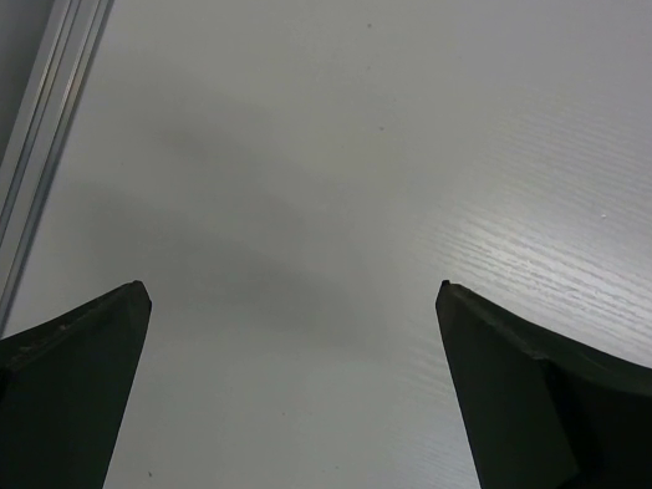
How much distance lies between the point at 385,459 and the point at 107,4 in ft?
0.954

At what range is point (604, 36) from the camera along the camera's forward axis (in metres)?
0.237

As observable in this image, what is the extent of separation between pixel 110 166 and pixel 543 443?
0.824 feet

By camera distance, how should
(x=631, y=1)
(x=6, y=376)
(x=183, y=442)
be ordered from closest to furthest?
1. (x=6, y=376)
2. (x=631, y=1)
3. (x=183, y=442)

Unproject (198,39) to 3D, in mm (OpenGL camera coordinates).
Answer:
(-68, 110, -255)

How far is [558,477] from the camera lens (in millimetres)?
78

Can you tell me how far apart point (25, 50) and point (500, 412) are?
12.57 inches

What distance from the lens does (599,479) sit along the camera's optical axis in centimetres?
6.8

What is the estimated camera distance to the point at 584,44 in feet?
0.781

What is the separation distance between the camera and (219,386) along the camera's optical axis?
266mm

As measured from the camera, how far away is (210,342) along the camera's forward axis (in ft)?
0.870

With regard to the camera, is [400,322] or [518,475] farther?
[400,322]

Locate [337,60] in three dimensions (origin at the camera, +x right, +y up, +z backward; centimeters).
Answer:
(0.6, 9.5, -24.9)

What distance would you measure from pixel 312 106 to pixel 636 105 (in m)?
0.159

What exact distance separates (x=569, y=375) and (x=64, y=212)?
0.884ft

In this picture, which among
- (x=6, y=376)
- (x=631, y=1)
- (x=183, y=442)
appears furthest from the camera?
(x=183, y=442)

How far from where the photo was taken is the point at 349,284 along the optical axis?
25.6 cm

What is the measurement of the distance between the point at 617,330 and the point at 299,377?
0.534 ft

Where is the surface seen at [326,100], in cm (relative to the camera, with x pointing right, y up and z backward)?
(0.0, 7.5, -25.1)

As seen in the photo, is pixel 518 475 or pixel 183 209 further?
pixel 183 209

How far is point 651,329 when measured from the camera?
0.801 ft

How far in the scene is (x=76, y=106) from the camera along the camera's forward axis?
266 millimetres
